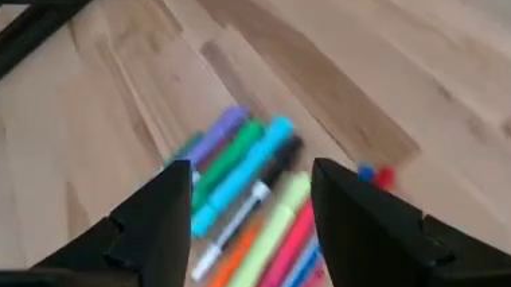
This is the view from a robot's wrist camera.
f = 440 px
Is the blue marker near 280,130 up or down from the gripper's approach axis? down
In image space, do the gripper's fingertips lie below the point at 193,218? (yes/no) no
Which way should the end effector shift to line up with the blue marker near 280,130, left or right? right
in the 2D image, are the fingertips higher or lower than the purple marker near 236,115 lower
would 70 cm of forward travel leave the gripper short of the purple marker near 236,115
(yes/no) no
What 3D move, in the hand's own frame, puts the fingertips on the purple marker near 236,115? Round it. right by 1 cm, down by 9 cm and forward by 27 cm
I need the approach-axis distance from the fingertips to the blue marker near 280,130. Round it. ~23 cm
